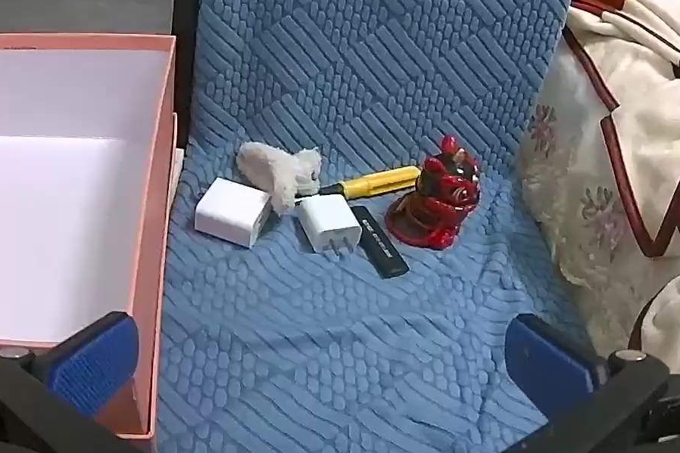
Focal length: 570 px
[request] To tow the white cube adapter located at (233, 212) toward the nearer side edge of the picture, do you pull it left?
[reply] Yes.
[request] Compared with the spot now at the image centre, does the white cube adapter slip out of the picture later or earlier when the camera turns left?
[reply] Later.
